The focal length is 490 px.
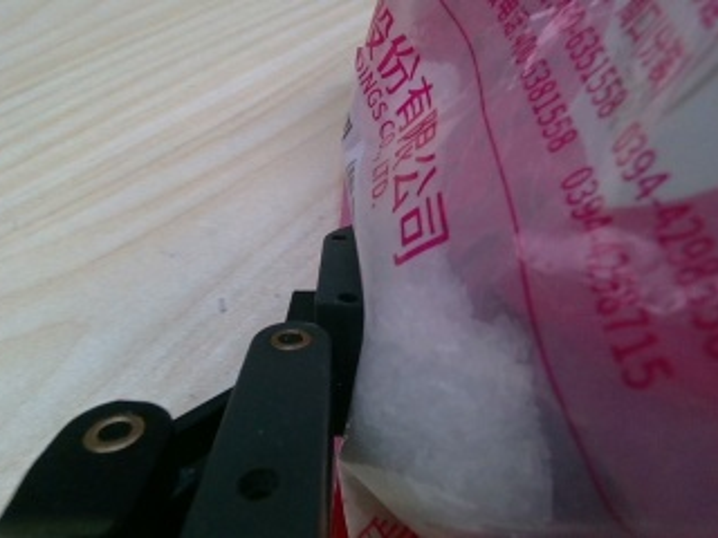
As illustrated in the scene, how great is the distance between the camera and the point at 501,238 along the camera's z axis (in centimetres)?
6.5

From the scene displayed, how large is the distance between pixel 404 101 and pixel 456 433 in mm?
64

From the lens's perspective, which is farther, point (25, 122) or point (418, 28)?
point (25, 122)

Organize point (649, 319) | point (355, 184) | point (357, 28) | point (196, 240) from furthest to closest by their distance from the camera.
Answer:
point (357, 28)
point (196, 240)
point (355, 184)
point (649, 319)

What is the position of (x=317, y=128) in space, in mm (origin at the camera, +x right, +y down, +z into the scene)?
(-14, -47, 162)

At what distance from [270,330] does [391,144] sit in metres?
0.044

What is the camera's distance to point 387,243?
0.088 metres

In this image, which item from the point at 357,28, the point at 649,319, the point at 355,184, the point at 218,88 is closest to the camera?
the point at 649,319

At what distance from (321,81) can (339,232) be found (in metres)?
0.090

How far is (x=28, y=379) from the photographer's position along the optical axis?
0.358ft

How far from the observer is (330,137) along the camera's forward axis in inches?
6.31

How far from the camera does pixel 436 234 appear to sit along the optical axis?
7.8cm

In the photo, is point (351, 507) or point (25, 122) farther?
point (25, 122)

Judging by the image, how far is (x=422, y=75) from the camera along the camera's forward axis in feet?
0.304

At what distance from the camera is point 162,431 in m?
0.063

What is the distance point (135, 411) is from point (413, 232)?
5.0cm

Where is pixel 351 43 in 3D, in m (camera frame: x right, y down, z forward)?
(-0.003, -0.088, 0.188)

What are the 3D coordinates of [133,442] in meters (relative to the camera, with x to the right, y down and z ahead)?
(-0.028, 0.022, 0.061)

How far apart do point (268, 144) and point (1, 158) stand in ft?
0.248

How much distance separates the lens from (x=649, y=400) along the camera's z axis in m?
0.047

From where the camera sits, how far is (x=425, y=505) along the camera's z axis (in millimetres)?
69

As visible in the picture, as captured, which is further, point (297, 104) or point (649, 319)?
point (297, 104)

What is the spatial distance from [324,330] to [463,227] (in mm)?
29
